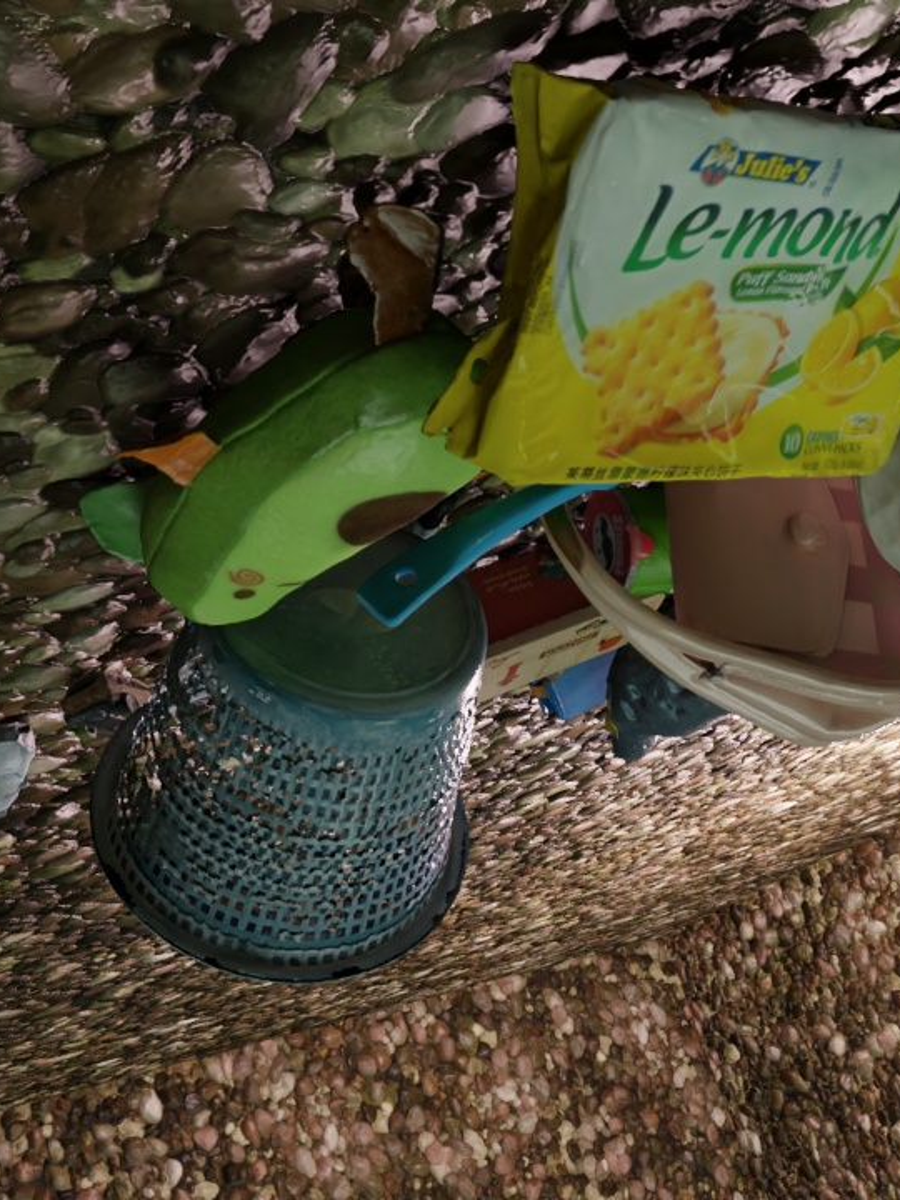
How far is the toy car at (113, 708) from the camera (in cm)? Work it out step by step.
Edge pixels: (84, 743), (150, 683)
True size ≈ 5.6 cm
Apparent size = √((150 - 84)² + (743 - 683)²) = 89 px
Focal length ≈ 1530 px
Distance = focal length × true size / apparent size = 1530 × 5.6 / 89 = 96.3 cm
